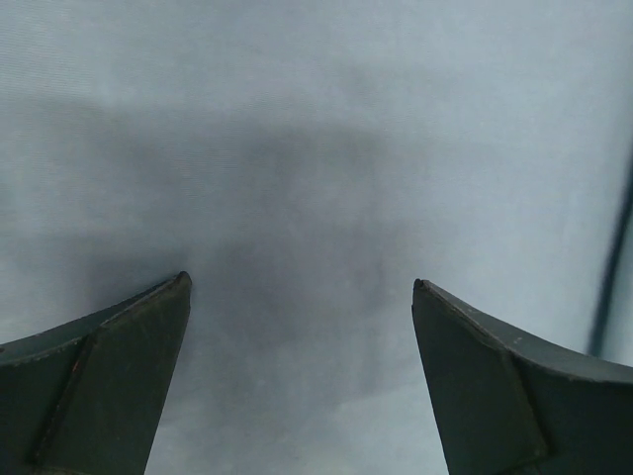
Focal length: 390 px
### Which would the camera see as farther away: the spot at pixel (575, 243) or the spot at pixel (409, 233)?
The more distant is the spot at pixel (575, 243).

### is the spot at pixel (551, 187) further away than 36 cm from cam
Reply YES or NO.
NO

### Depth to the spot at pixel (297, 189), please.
Around 16.7 cm.

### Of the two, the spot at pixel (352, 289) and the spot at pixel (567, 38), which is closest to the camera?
Going with the spot at pixel (352, 289).

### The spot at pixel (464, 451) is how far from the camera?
The depth is 9.6 cm.

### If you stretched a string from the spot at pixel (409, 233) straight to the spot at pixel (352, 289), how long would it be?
That's roughly 4.1 cm.

